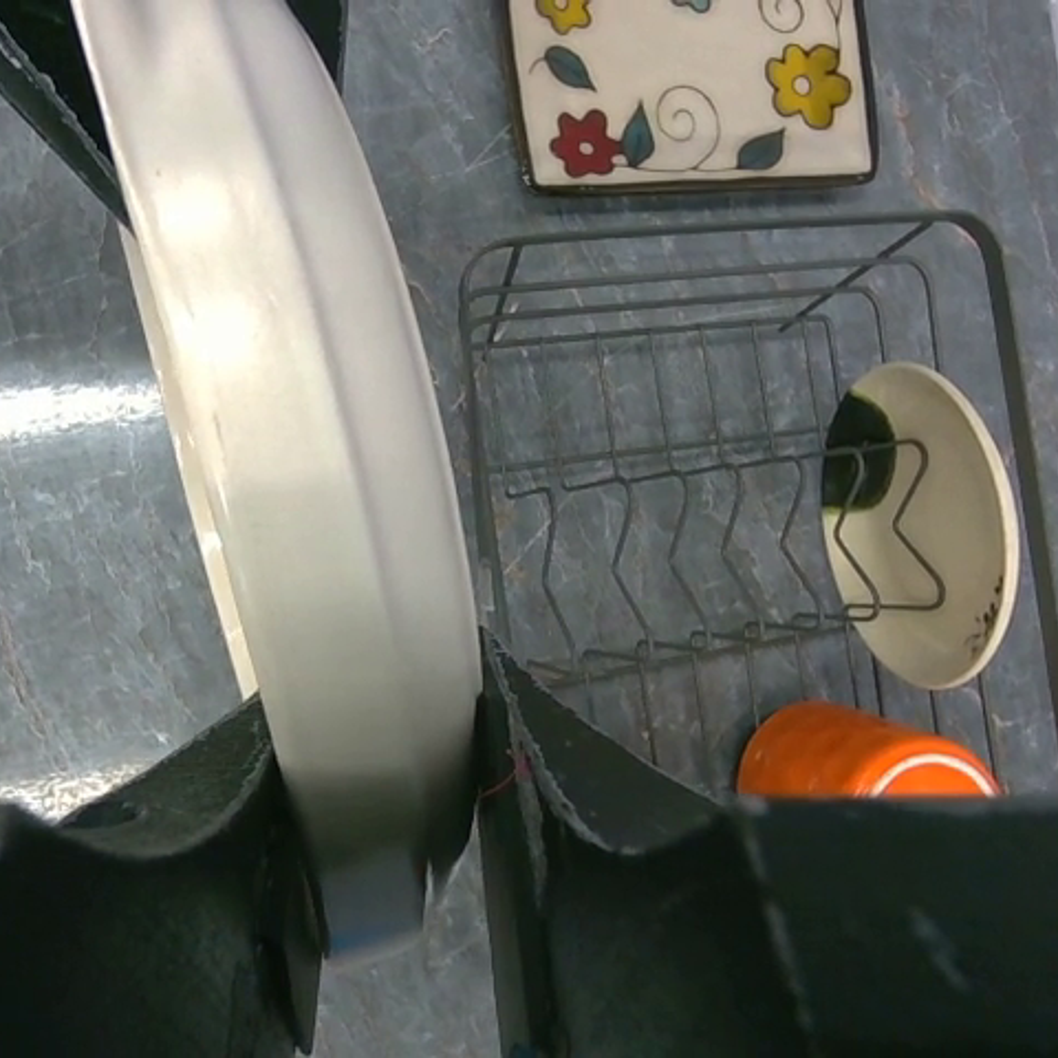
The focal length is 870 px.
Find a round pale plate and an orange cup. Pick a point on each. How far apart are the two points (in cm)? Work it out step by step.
Round pale plate: at (957, 519), depth: about 37.6 cm
Orange cup: at (821, 748), depth: about 39.7 cm
Difference across the image: about 11.8 cm
Depth difference = 39.7 - 37.6 = 2.1 cm
Total distance = sqrt(difference across the image^2 + depth difference^2) = sqrt(11.8^2 + 2.1^2) = 12.0 cm
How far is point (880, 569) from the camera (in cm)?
43.4
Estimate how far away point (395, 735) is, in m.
0.099
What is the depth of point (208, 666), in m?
0.422
